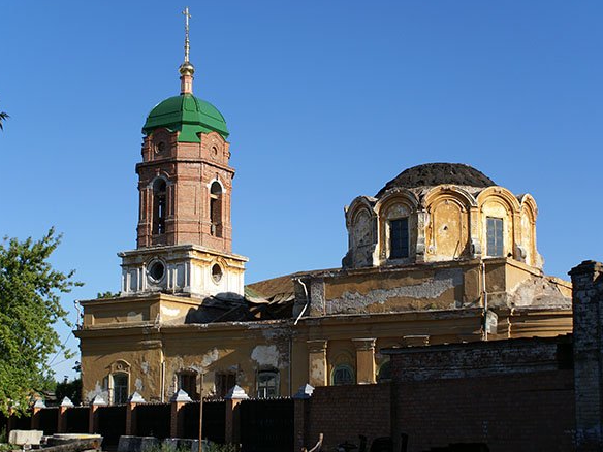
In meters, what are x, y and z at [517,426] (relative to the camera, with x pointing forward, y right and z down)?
(17.16, 3.54, 3.29)

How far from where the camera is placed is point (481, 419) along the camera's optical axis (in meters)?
17.8

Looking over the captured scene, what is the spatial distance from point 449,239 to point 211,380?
935 cm

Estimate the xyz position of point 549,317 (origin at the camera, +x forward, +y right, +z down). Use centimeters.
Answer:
(2953, 700, 257)

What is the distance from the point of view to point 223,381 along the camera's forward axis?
35.1m

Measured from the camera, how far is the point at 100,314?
38.6m

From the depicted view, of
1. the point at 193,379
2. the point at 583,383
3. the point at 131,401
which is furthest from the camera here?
the point at 193,379

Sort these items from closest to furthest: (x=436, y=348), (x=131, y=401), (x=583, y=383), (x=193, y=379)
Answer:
(x=583, y=383), (x=436, y=348), (x=131, y=401), (x=193, y=379)

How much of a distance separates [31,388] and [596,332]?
22.4 metres

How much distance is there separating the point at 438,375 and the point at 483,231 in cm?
1378

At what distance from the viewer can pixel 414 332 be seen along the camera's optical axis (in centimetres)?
3107

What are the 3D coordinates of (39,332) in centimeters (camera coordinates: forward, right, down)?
(3351, -839, 342)

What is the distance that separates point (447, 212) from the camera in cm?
3283

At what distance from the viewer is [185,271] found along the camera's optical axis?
38660 millimetres

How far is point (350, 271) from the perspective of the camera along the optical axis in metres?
33.0

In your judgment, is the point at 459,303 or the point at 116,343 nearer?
the point at 459,303

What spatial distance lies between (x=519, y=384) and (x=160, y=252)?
23651mm

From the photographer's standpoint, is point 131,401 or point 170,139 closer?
point 131,401

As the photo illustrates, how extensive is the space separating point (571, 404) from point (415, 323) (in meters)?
14.9

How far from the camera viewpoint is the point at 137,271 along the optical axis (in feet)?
130

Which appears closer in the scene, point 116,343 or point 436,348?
point 436,348

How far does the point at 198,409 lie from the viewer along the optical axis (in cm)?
2772

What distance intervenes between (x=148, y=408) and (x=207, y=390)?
556 cm
